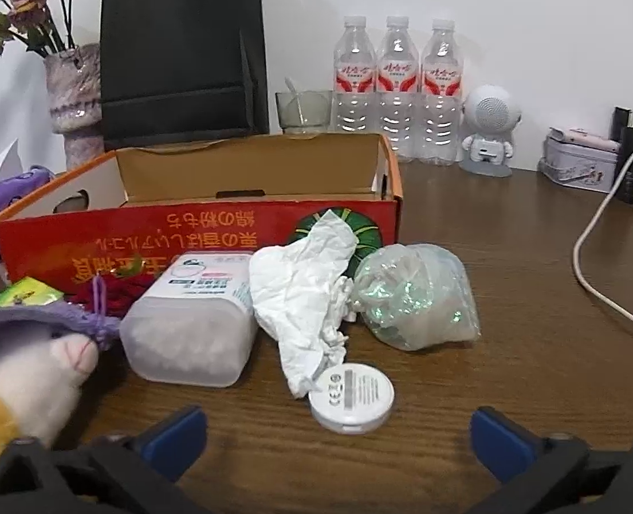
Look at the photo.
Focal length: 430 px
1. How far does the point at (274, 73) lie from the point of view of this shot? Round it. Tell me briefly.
Somewhere near 65 centimeters.
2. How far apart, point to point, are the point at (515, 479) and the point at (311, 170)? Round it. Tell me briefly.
About 43 centimeters, straight-line.
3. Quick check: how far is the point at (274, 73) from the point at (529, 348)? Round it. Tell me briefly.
approx 59 centimeters
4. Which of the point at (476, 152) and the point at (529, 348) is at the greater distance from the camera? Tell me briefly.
Probably the point at (476, 152).
